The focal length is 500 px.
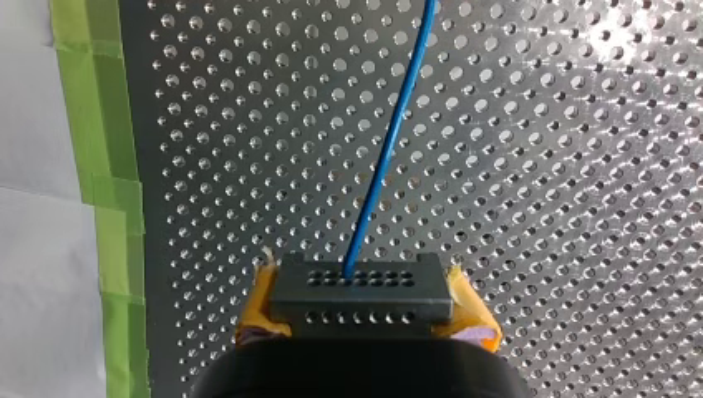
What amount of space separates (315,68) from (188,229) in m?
0.167

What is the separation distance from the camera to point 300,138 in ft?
1.203

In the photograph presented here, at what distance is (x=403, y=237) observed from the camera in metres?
0.390

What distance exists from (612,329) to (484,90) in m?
0.222

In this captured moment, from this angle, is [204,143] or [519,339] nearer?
[204,143]

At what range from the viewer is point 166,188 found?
0.392 metres

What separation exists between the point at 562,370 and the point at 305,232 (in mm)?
246

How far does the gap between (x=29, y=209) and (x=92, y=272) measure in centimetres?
7.1

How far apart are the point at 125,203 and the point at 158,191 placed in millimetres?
31

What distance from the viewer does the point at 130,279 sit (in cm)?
42.9

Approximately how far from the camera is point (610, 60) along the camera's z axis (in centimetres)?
32.7

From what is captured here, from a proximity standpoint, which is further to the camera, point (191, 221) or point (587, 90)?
point (191, 221)

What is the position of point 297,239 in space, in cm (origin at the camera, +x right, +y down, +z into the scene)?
(-4.5, 2.1, 39.9)

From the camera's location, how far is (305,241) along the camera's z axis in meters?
0.399

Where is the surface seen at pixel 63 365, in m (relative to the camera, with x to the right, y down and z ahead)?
(-0.277, 0.146, 0.478)

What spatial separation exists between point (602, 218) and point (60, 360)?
19.45 inches

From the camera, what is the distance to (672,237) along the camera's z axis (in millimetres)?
369

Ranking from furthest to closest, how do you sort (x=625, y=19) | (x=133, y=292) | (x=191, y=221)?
(x=133, y=292), (x=191, y=221), (x=625, y=19)

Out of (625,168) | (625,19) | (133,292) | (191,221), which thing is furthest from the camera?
(133,292)

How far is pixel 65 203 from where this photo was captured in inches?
16.04

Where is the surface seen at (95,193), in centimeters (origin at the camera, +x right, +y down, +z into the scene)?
(-20.6, -1.6, 40.0)

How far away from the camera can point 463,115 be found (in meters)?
0.349
